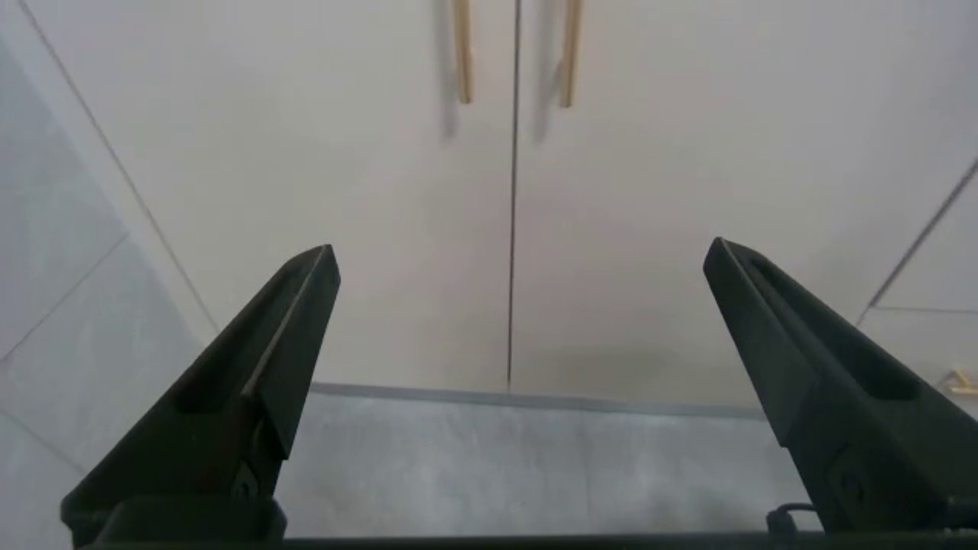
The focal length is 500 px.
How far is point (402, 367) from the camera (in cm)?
64.8
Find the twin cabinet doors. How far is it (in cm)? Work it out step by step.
Location: (689, 182)
Edge pixels: (142, 203), (942, 203)
Span in the image = 942 - 142 = 800 px
True span ~ 75.9 cm
Depth = focal length * true span / span in the image = 500 * 75.9 / 800 = 47.4 cm
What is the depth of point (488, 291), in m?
0.547
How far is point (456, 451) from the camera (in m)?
0.730
